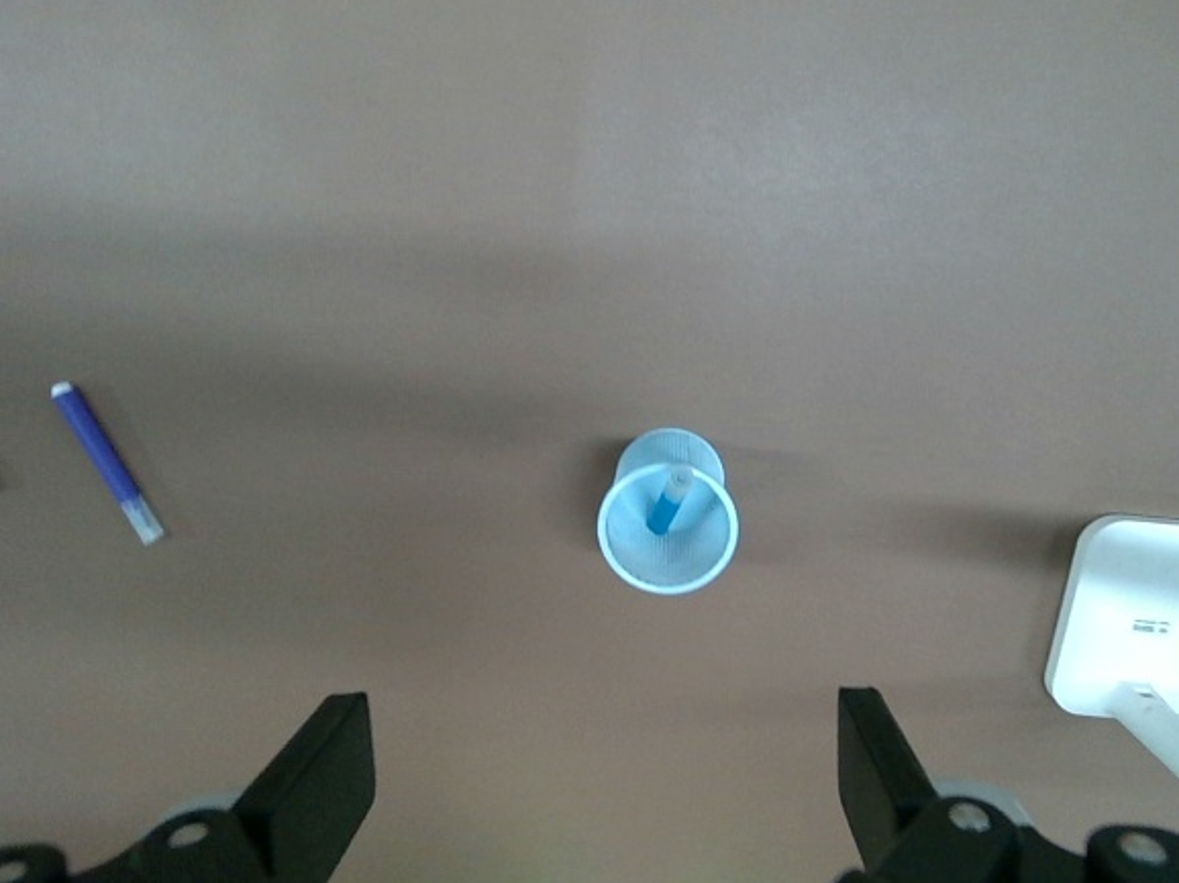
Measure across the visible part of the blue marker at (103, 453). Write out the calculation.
Actual span ≈ 13.4 cm
Edge pixels: (60, 384), (156, 540)
Apparent span = √((156 − 60)² + (540 − 384)²) = 183 px
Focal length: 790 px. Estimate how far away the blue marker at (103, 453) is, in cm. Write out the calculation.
Depth = focal length × actual span ÷ apparent span = 790 × 13.4 ÷ 183 = 57.8 cm
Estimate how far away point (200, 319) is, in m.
0.568
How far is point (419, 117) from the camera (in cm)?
53.0
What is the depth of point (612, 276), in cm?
55.6
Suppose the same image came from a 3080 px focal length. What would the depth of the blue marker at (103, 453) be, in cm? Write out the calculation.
Depth = focal length × actual span ÷ apparent span = 3080 × 13.4 ÷ 183 = 225.5 cm
